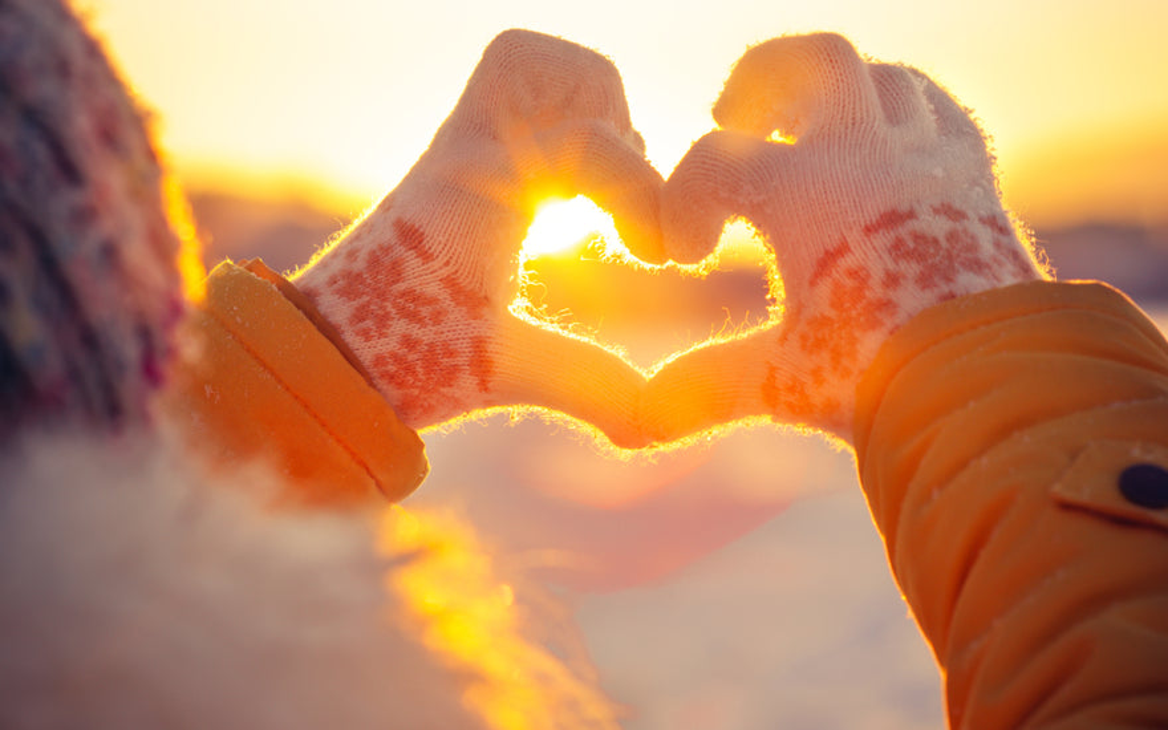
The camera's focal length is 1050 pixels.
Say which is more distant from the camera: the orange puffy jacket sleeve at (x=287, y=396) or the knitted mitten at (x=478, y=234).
the knitted mitten

